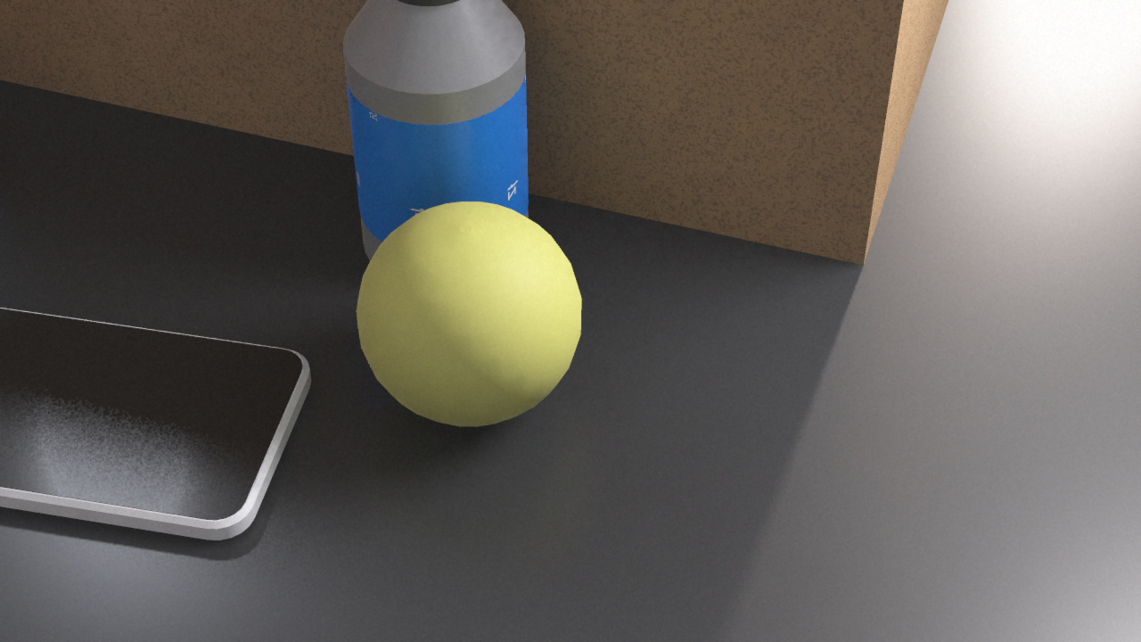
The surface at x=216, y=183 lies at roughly 25.0 inches from the camera.
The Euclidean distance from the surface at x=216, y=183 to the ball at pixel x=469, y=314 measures 6.6 inches.
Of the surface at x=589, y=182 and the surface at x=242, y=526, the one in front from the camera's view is the surface at x=242, y=526.
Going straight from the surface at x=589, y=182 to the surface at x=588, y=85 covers 1.6 inches.
